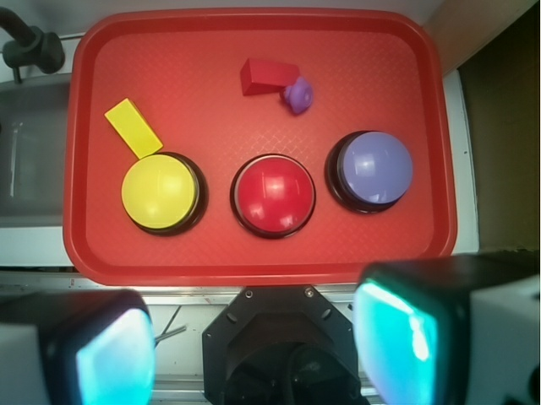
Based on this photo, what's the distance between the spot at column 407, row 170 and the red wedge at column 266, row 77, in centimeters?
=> Roughly 17.0 centimeters in a straight line.
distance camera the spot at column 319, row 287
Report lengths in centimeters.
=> Looks like 29.3 centimeters.
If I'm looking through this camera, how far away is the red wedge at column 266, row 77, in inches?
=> Roughly 11.2 inches from the viewpoint.
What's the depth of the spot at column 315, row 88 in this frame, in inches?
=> The depth is 12.0 inches.
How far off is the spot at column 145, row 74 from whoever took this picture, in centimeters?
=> The spot at column 145, row 74 sits about 30.3 centimeters away.
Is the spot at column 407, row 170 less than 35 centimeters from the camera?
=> Yep.
